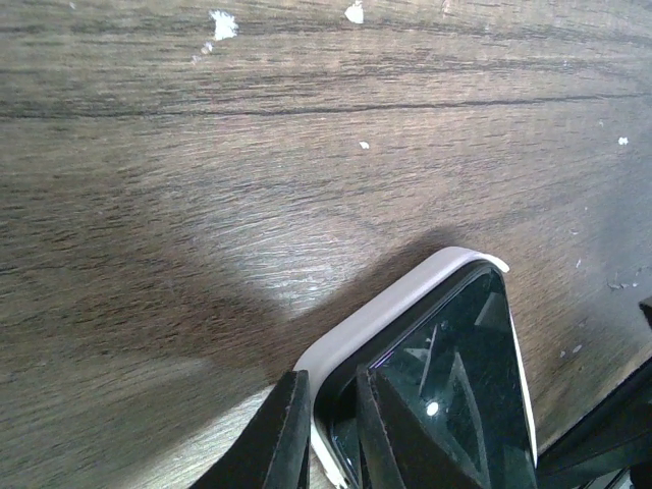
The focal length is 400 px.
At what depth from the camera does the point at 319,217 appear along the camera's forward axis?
0.329 feet

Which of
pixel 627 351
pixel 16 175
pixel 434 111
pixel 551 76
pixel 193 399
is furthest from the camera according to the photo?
pixel 627 351

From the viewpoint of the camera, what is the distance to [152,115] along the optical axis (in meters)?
0.074

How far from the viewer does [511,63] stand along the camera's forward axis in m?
0.129

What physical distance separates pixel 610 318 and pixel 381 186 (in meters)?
0.192

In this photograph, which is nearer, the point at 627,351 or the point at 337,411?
the point at 337,411

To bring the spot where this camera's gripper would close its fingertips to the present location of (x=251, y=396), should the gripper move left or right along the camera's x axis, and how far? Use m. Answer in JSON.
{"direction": "left", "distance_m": 0.020}

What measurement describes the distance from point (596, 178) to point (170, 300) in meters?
0.184

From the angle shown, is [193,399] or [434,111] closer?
[193,399]

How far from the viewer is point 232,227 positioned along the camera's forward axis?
0.088 m

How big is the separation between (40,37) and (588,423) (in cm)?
28.4

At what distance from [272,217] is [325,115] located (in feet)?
0.090

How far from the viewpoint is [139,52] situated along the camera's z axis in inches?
2.80

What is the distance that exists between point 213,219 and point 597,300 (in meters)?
0.207

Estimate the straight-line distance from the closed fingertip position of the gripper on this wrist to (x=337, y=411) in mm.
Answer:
25

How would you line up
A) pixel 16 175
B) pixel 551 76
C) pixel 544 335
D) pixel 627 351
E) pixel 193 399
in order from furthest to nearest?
pixel 627 351
pixel 544 335
pixel 551 76
pixel 193 399
pixel 16 175

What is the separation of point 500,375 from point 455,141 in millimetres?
78

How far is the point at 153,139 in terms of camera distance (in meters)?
0.075

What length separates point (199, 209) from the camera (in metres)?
0.083

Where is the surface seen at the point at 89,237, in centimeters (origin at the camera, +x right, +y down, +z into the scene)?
(-4.4, -0.2, 7.3)

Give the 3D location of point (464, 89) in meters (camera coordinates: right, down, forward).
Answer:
(0.040, -0.048, 0.119)

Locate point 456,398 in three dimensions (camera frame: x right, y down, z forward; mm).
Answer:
(38, 45, 119)

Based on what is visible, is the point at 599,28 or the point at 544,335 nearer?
the point at 599,28

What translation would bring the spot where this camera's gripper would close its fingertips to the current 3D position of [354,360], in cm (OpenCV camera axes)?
(0.5, -0.7, 0.4)

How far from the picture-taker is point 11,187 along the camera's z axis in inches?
2.57

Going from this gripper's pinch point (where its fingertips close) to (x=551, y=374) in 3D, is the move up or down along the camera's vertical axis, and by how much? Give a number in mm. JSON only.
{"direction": "down", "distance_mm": 28}

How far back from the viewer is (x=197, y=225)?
84mm
